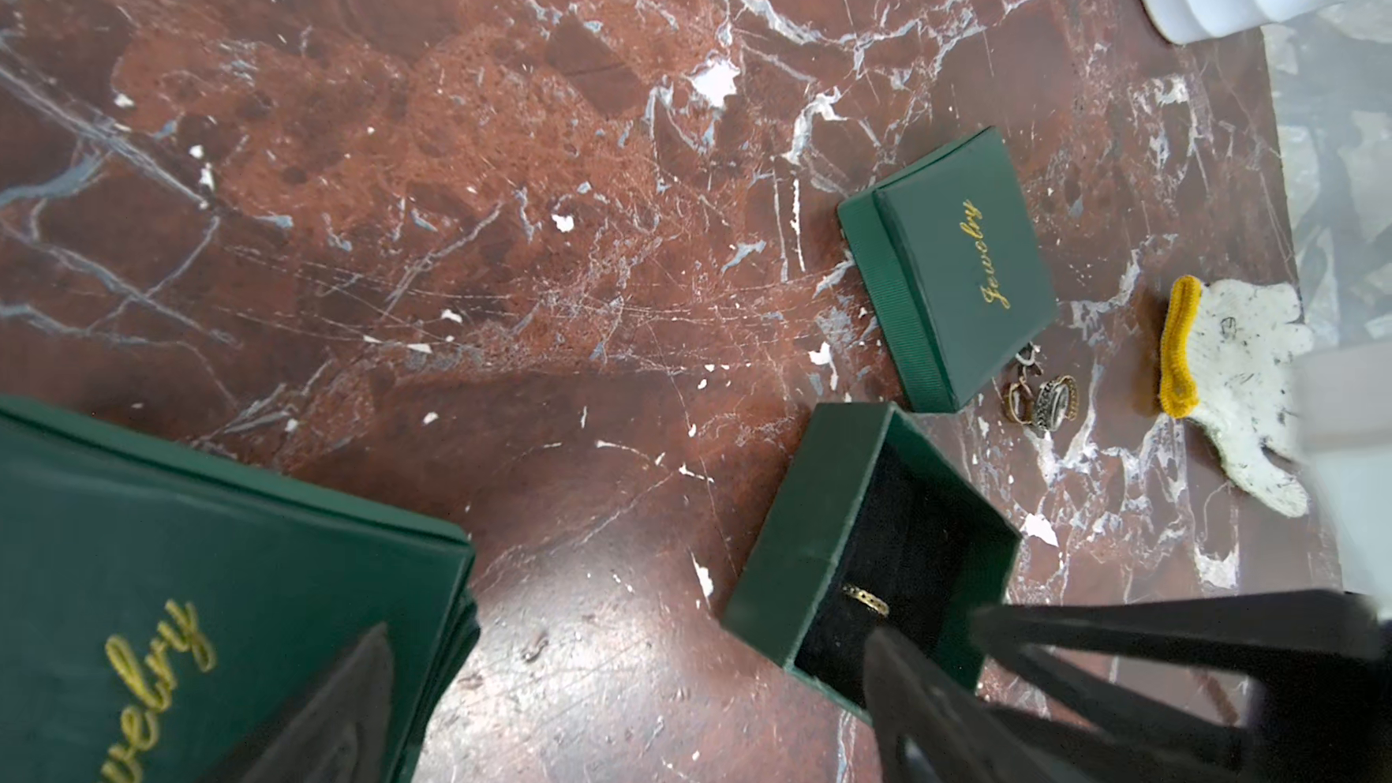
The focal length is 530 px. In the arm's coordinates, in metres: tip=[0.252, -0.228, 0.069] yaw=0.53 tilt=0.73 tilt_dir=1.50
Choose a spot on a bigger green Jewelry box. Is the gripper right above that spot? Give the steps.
Bigger green Jewelry box: at (84, 583)
Spot straight below the gripper: (535, 577)
Error right in the picture ≈ -0.081 m
Error up in the picture ≈ 0.018 m
Picture right, in the arm's axes = (cos(yaw), sin(yaw)) = (cos(0.53), sin(0.53)) = (0.863, 0.506)
Picture up, in the arm's axes = (-sin(yaw), cos(yaw)) = (-0.506, 0.863)
Move = error right × picture right + error up × picture up = -0.081 × (0.863, 0.506) + 0.018 × (-0.506, 0.863) = (-0.079, -0.025) m
New position = tip + move = (0.252, -0.228) + (-0.079, -0.025) = (0.173, -0.253) m
Length of the move = √((-0.079)² + (-0.025)²) = 0.083 m
Lined up (within 0.02 m)? 0.083 ≥ 0.02, so no
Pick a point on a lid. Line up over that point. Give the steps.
Lid: at (959, 264)
Spot straight below the gripper: (535, 577)
Error right in the picture ≈ 0.158 m
Error up in the picture ≈ 0.096 m
Picture right, in the arm's axes = (cos(yaw), sin(yaw)) = (cos(0.53), sin(0.53)) = (0.863, 0.506)
Picture up, in the arm's axes = (-sin(yaw), cos(yaw)) = (-0.506, 0.863)
Move = error right × picture right + error up × picture up = 0.158 × (0.863, 0.506) + 0.096 × (-0.506, 0.863) = (0.088, 0.163) m
New position = tip + move = (0.252, -0.228) + (0.088, 0.163) = (0.340, -0.065) m
Length of the move = √(0.088² + 0.163²) = 0.185 m
Lined up already (within 0.02 m)? 0.185 ≥ 0.02, so no
